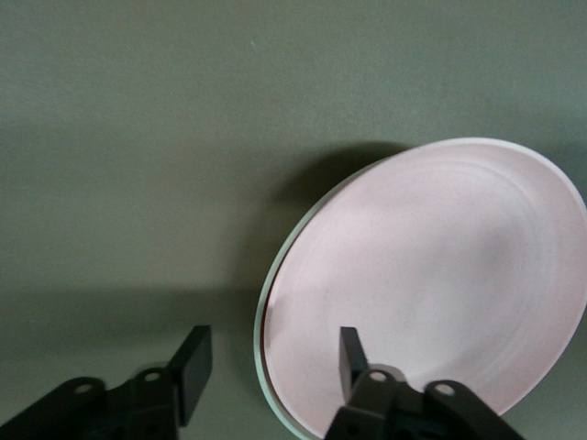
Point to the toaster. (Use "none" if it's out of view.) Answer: none
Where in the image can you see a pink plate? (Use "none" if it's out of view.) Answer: column 430, row 276
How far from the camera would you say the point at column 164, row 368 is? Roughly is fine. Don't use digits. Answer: one hundred twenty millimetres
